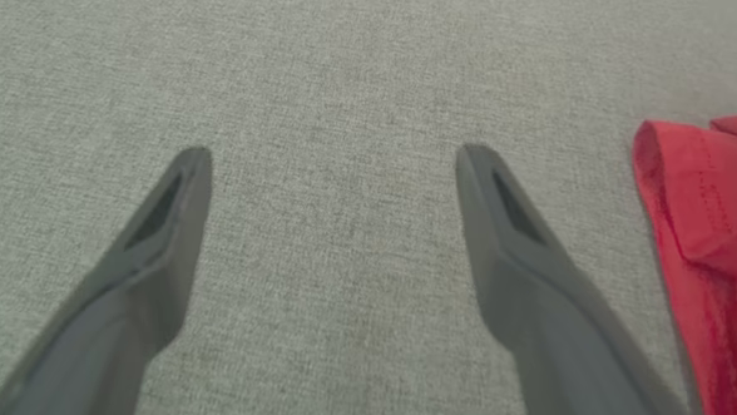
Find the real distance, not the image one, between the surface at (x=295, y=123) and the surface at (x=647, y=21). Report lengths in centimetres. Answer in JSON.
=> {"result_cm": 21.5}
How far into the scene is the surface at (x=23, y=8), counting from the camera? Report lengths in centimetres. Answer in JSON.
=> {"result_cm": 25.6}
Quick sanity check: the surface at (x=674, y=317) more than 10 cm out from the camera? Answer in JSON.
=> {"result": true}
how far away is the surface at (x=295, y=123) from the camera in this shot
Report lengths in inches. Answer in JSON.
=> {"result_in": 9.0}
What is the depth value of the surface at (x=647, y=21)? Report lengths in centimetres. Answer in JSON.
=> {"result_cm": 32.7}
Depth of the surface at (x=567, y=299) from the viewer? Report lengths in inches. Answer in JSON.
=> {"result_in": 3.1}
